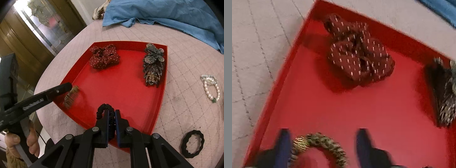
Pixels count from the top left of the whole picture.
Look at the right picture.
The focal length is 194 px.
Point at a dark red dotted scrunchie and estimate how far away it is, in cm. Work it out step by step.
Pixel: (358, 54)
Endpoints: (326, 16), (378, 80)
Apparent size = sqrt((378 - 326)^2 + (80 - 16)^2) = 82 px
Real size ≈ 9.1 cm
Distance from the camera = focal length * real size / apparent size = 194 * 9.1 / 82 = 21.5 cm
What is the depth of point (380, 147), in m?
0.179
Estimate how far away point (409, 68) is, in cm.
26.0
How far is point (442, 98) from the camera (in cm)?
21.1
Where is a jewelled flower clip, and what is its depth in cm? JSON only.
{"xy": [447, 87], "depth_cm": 20.7}
